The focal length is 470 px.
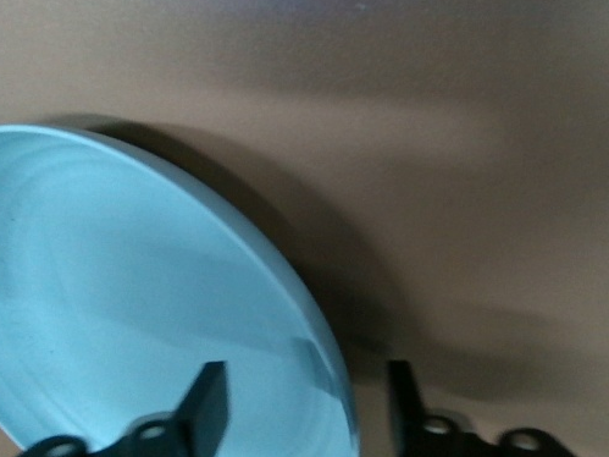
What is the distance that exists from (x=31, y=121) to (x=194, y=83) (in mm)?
80

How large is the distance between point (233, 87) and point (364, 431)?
13.8cm

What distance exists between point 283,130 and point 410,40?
46mm

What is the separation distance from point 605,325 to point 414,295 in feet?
0.18

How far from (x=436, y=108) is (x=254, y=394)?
135 mm

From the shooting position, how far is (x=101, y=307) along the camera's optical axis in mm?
214

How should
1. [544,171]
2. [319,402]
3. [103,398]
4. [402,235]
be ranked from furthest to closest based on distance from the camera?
[103,398] → [319,402] → [402,235] → [544,171]

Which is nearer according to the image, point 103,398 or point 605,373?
point 605,373

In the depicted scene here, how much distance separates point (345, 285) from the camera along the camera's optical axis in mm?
160

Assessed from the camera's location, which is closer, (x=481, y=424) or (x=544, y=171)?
(x=544, y=171)

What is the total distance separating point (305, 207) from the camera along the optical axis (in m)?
0.15

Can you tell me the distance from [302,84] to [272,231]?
0.05m

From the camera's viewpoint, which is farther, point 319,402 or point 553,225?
point 319,402

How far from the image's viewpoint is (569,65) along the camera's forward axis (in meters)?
0.11

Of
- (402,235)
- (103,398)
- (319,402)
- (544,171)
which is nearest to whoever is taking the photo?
(544,171)

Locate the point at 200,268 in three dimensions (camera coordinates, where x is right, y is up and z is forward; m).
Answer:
(-0.038, -0.015, 0.179)

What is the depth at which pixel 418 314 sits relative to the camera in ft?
0.51

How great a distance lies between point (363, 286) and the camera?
158mm

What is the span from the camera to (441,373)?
0.16m

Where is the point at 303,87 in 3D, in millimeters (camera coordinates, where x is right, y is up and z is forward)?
(0, 41, 136)

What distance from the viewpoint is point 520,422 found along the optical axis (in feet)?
0.51

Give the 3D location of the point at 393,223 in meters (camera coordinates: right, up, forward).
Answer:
(0.027, 0.002, 0.143)

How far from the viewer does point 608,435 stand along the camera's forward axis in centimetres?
14.4
